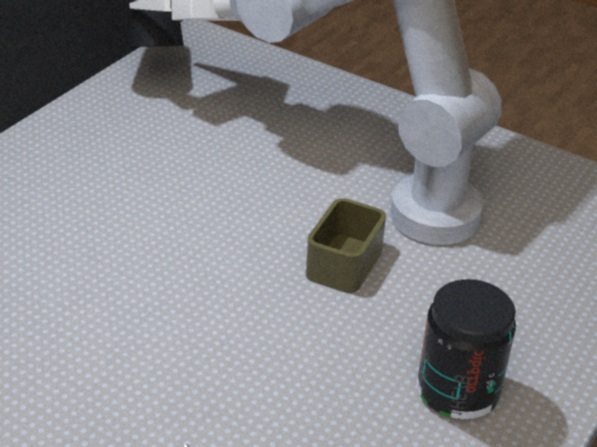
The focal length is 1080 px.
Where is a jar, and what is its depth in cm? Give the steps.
Location: (466, 348)
Edge pixels: (452, 416), (480, 280)
Size in the image = √((480 − 452)² + (416 − 280)²) = 139 px
Physical size ≈ 13.9 cm
Distance = focal length × physical size ÷ size in the image = 1080 × 13.9 ÷ 139 = 108.0 cm
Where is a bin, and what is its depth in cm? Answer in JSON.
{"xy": [347, 237], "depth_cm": 129.8}
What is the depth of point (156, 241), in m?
1.28
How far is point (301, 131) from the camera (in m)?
1.48
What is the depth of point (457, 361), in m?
1.03
